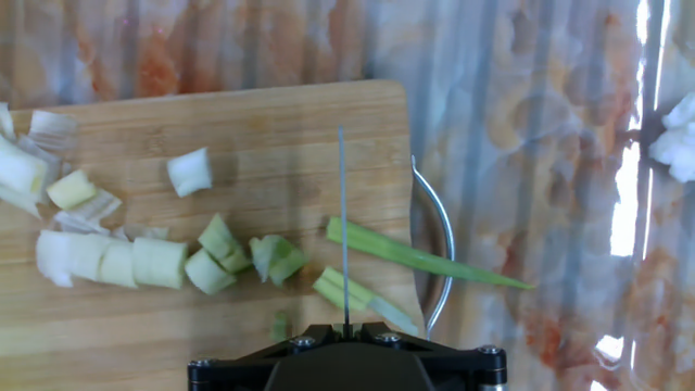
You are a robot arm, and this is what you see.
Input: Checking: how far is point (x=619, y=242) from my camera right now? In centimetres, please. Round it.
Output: 35
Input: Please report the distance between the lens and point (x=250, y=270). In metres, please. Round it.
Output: 0.33
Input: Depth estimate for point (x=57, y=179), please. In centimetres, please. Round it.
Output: 32
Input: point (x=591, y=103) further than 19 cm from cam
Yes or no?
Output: yes
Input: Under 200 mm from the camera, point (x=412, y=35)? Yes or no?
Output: no
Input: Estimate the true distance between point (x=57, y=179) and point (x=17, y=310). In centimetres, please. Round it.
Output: 9
